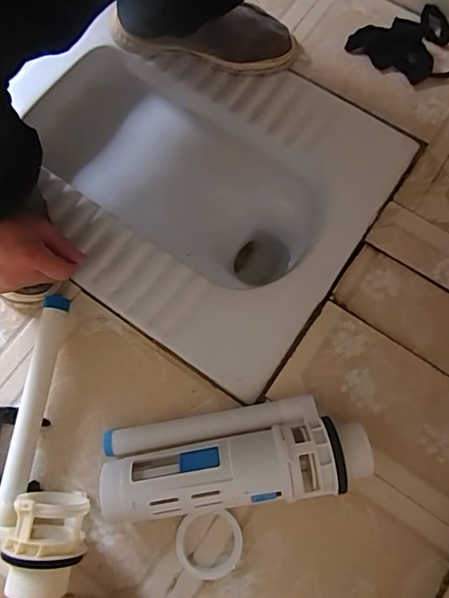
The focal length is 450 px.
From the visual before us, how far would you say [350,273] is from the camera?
590 mm

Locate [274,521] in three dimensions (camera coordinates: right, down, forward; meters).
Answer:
(0.057, 0.251, 0.510)

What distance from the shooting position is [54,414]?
0.539m

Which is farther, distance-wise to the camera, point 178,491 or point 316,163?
point 316,163

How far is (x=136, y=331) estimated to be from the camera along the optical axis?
1.871 feet

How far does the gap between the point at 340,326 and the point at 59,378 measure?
13.93 inches

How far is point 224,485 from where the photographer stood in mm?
457

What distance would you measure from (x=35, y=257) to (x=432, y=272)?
0.491 metres

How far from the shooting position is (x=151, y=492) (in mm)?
456

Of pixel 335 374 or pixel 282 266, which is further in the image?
pixel 282 266

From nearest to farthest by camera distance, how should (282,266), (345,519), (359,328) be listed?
(345,519) < (359,328) < (282,266)

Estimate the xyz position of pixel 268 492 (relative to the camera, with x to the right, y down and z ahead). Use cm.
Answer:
(4.4, 19.4, 45.3)

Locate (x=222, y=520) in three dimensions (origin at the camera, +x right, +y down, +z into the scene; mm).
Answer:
(-2, 250, 508)

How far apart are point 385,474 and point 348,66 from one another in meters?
0.575

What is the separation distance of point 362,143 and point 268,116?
0.461 feet

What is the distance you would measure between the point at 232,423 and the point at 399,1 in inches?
27.22

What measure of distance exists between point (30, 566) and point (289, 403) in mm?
308

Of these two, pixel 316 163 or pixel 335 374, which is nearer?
pixel 335 374

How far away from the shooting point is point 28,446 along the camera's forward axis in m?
0.506

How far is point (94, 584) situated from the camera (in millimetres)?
490

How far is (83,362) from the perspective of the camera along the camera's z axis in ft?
1.826

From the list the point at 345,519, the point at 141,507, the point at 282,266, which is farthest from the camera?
the point at 282,266

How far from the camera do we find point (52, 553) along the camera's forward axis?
0.438 metres
